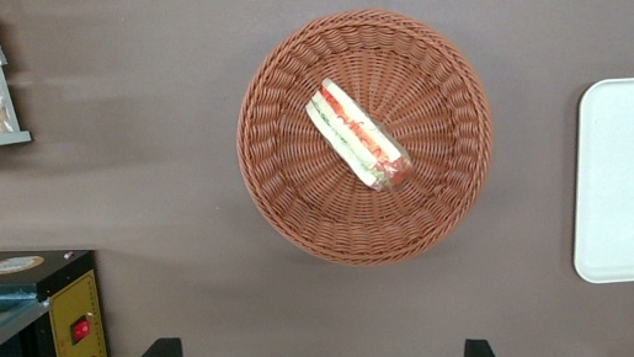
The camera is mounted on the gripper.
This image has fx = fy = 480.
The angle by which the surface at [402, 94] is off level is 0°.
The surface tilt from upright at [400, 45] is 29°.
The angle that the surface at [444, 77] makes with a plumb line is 32°.
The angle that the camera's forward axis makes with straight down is 11°.
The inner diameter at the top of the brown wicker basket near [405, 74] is 27.6 cm.
